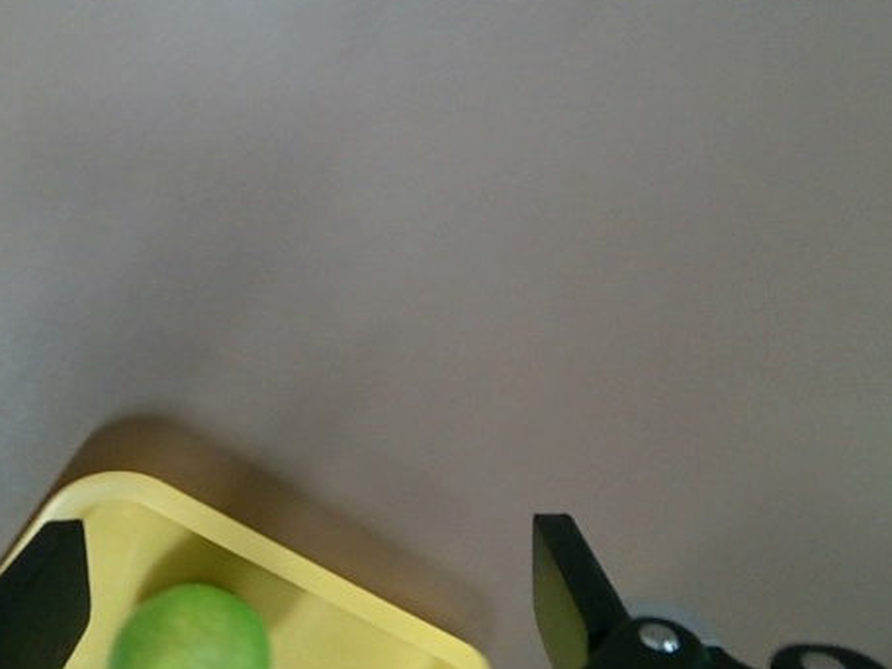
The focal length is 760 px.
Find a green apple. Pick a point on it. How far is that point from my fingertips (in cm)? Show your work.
Where the fingertips would meet: pixel (310, 531), depth ≈ 16.4 cm
Green apple: pixel (188, 662), depth ≈ 34.0 cm
Ahead = object depth − fingertip depth = 34.0 − 16.4 = 17.6 cm
Right of the fingertips ≈ -6.7 cm
Down from the fingertips ≈ 12.4 cm
Straight-line distance = √(ahead² + right² + down²) = √(17.6² + (-6.7)² + 12.4²) = 22.5 cm
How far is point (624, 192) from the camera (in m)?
0.389
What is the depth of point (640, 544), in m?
0.452
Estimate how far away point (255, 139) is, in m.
0.347
